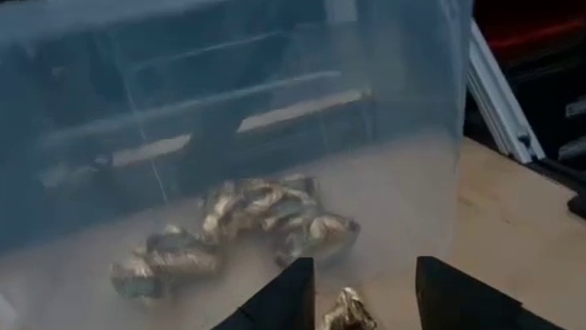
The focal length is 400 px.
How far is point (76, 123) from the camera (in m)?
0.137
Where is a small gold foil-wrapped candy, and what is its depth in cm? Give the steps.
Location: (323, 239)
Opposite edges: (307, 224), (328, 262)
Apparent size = sqrt((328 - 307)^2 + (262 - 224)^2) = 43 px
Physical size ≈ 2.4 cm
Distance = focal length * physical size / apparent size = 400 * 2.4 / 43 = 22.3 cm
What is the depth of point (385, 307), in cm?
19.1
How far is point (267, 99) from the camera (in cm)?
15.0
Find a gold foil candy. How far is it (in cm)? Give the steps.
Location: (139, 283)
Opposite edges: (140, 257), (140, 298)
Apparent size = 298 - 257 = 41 px
Physical size ≈ 2.2 cm
Distance = focal length * physical size / apparent size = 400 * 2.2 / 41 = 21.5 cm
